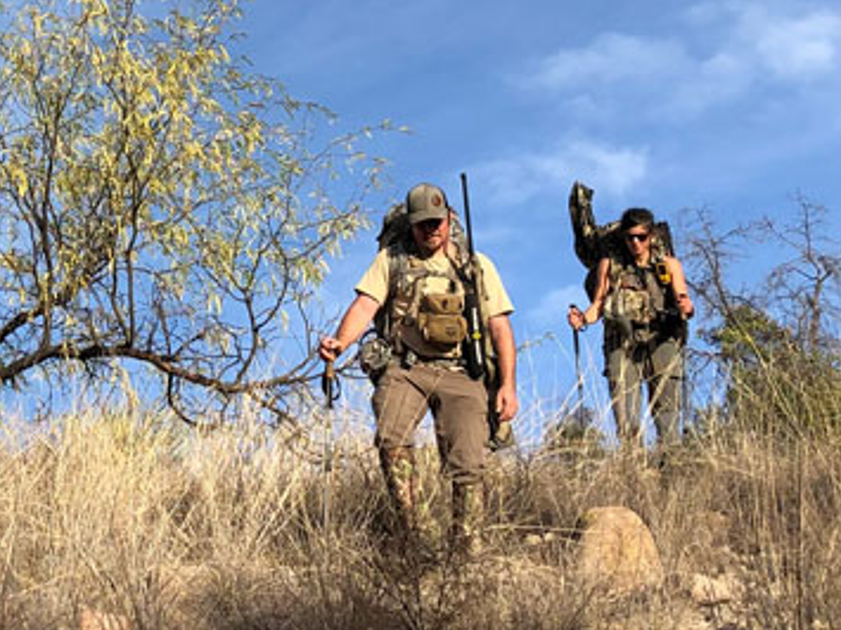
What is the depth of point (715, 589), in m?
6.207
